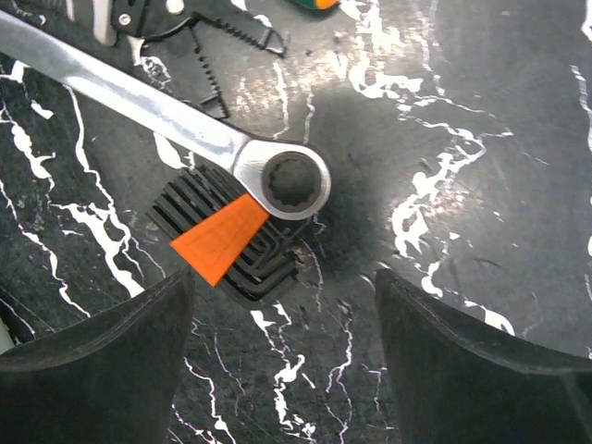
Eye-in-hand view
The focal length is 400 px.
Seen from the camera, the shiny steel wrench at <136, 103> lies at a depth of 185 millimeters.
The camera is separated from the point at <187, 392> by 236 millimeters.
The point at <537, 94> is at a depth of 180 millimeters.
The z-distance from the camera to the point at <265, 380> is 230 millimeters.
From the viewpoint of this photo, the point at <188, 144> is 188 millimeters away.
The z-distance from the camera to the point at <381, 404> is 229 millimeters.
